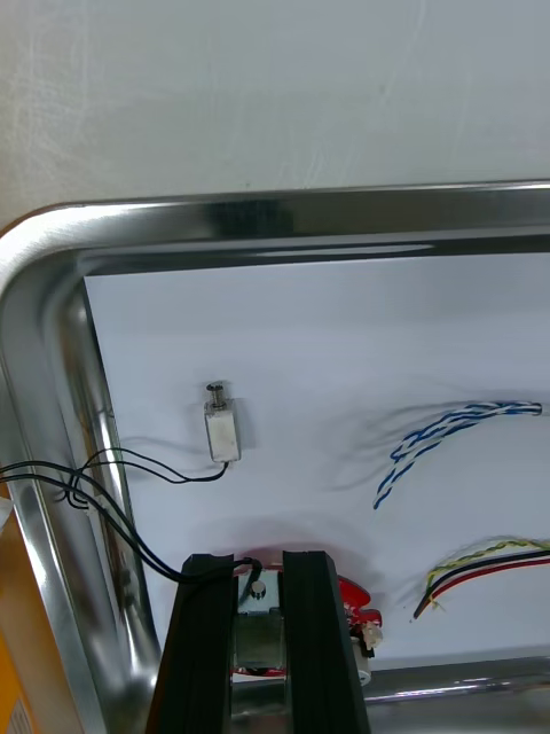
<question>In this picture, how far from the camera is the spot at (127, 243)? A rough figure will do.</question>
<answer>around 12 centimetres</answer>
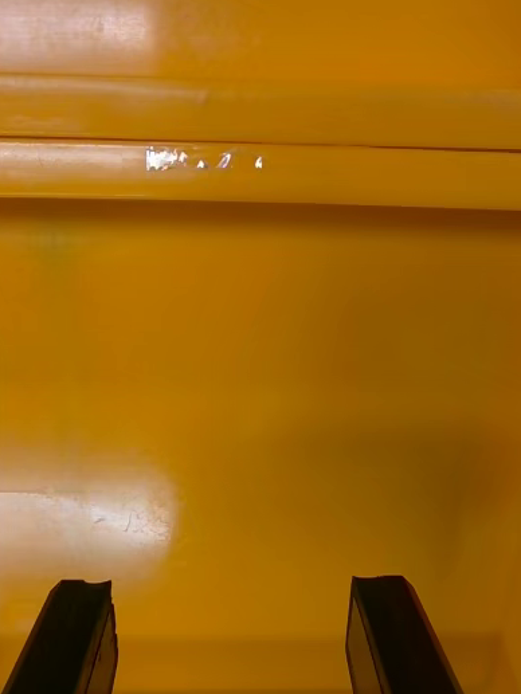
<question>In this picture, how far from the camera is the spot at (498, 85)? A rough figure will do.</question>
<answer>around 20 centimetres</answer>
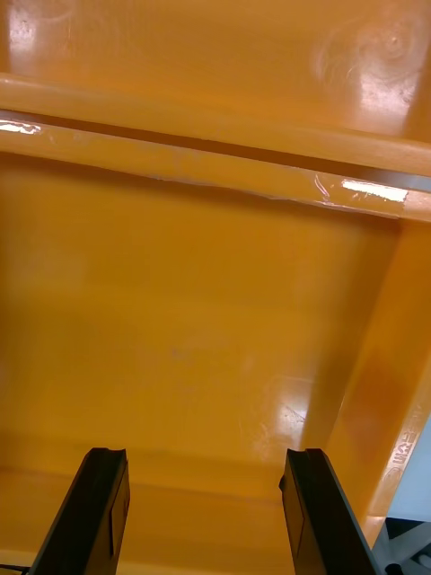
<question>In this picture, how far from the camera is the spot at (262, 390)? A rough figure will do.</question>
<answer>around 29 centimetres</answer>
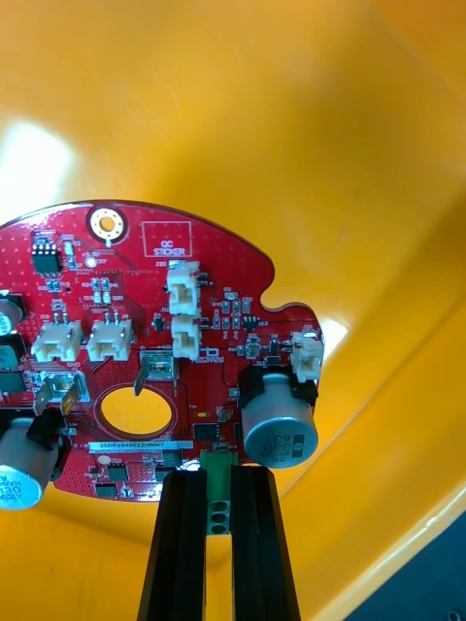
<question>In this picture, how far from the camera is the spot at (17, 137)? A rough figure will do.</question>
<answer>around 15 centimetres</answer>
